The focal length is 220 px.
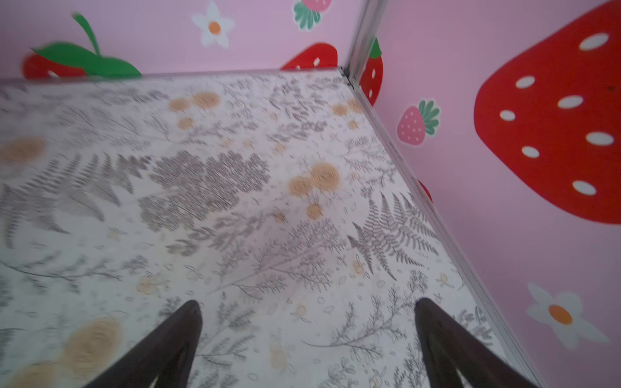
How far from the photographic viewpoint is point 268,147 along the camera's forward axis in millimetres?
324

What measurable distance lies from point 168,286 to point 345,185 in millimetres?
236

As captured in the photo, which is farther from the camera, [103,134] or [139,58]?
[139,58]

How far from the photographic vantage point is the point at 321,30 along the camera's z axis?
1.315ft

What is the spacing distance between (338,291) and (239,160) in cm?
20.2

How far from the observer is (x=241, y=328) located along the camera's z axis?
0.681 ft

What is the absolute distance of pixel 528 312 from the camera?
256mm

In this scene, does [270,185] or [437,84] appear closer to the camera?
[270,185]

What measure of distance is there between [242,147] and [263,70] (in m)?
0.186

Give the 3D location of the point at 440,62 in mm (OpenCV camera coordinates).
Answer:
(209, -186, 340)

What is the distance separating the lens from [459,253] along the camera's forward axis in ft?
0.979

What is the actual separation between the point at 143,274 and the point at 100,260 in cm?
4.4

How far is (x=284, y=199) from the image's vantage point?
284mm

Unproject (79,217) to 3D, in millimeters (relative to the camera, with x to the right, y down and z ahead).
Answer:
(-243, 27, 232)

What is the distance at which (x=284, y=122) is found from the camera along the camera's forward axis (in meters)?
0.355

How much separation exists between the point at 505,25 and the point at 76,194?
0.538 metres

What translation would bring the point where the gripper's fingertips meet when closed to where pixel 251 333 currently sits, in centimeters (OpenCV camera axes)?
(-5.4, 7.7, 11.2)

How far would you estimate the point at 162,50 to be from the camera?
35.8 cm

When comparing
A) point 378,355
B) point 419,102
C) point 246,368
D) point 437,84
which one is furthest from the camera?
point 419,102

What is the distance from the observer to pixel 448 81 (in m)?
0.333

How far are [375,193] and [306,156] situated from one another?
0.114 meters

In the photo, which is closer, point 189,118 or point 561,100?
point 561,100

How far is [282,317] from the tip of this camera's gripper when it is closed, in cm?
14.3

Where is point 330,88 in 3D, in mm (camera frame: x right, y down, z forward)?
(46, -185, 423)

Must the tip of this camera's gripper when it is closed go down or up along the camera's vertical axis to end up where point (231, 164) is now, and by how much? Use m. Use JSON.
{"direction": "up", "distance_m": 0.083}

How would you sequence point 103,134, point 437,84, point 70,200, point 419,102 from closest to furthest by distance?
point 70,200 < point 103,134 < point 437,84 < point 419,102

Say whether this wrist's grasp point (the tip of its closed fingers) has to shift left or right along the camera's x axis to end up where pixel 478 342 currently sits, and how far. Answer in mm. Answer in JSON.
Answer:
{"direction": "right", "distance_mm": 54}
